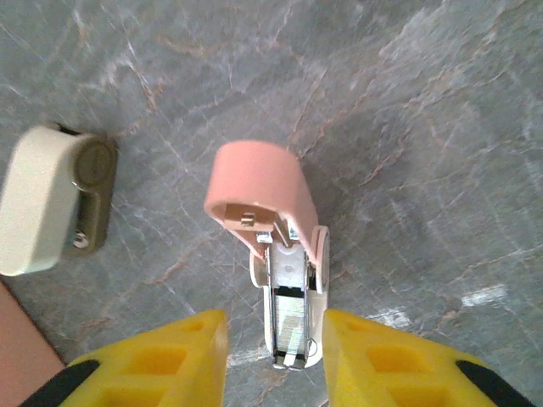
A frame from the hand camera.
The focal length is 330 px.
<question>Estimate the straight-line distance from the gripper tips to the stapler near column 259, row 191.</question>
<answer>4.3cm.</answer>
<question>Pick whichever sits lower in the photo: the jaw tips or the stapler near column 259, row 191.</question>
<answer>The jaw tips.</answer>
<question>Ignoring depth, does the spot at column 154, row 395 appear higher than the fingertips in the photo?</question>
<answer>No.</answer>
